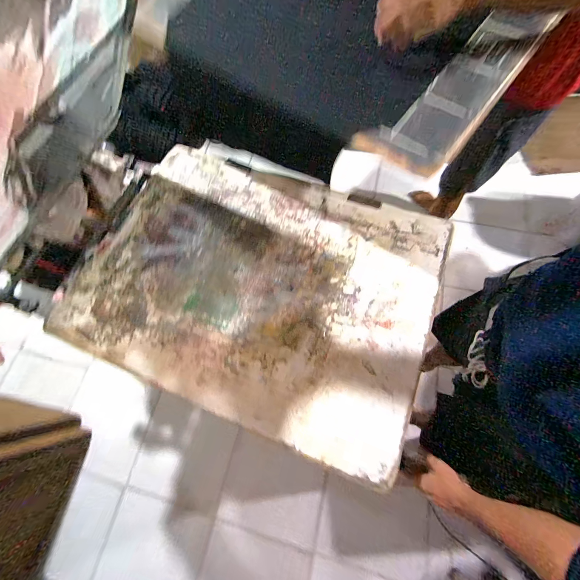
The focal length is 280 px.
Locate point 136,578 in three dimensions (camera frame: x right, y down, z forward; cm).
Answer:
(-59.0, 110.7, 104.4)

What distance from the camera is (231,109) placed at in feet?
2.17

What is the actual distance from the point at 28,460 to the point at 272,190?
126.8cm

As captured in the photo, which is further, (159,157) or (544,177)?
(544,177)

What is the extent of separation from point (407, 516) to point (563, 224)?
5.050 feet

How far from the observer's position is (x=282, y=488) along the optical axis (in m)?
1.17

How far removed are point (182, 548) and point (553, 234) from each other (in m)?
2.25

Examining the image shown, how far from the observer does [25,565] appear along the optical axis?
90.3 cm

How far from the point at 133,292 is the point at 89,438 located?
100.4cm

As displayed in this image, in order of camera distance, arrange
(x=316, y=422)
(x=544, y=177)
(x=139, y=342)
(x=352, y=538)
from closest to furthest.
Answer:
(x=316, y=422) → (x=139, y=342) → (x=352, y=538) → (x=544, y=177)

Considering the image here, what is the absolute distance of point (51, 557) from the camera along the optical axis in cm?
97.5

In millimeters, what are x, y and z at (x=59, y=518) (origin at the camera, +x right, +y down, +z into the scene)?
(-889, 880, 1044)

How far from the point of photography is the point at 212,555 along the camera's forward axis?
3.812 feet

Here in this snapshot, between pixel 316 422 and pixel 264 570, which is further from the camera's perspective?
pixel 264 570

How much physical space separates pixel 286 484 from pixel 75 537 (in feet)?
2.73

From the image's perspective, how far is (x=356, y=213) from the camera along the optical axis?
70.2 centimetres

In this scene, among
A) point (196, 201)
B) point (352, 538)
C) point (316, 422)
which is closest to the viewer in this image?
point (316, 422)

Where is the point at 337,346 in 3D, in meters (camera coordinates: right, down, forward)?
(0.098, 0.118, 0.579)

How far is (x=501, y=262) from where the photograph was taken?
4.694 feet

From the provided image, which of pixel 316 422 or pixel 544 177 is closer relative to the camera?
pixel 316 422

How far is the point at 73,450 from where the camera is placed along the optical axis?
1.13m

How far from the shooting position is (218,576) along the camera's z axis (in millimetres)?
1122

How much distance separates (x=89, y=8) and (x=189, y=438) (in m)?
1.46
